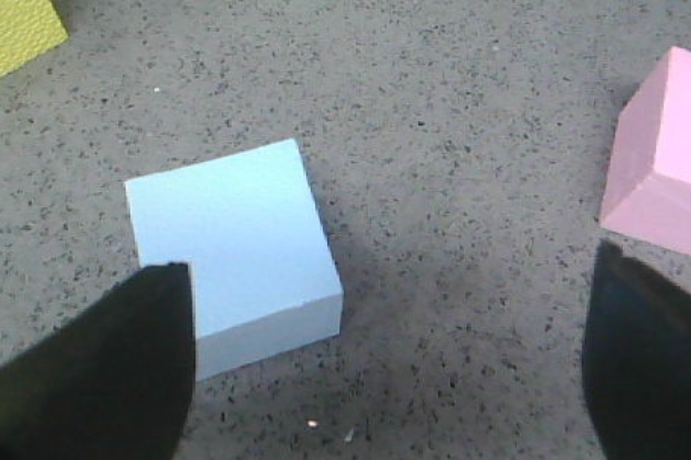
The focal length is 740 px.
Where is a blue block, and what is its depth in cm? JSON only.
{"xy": [235, 215], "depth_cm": 25.1}
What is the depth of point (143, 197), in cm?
25.1
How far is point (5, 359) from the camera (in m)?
0.281
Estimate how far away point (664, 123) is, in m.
0.284
